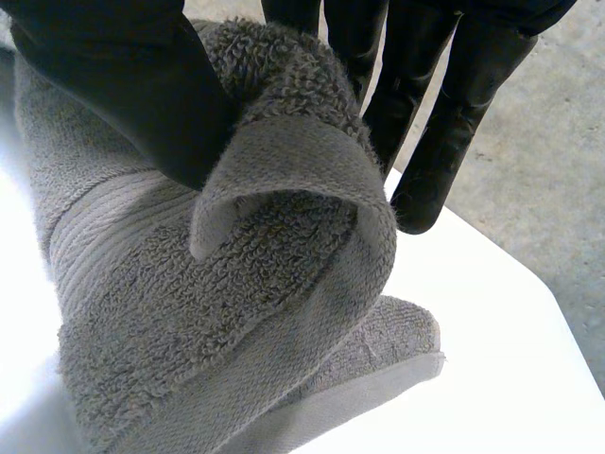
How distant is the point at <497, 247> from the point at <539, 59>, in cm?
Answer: 31
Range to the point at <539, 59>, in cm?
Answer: 58
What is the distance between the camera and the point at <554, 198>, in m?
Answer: 0.63
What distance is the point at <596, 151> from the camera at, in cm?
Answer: 59
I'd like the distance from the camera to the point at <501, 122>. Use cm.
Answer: 63
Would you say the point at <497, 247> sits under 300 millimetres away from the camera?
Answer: no
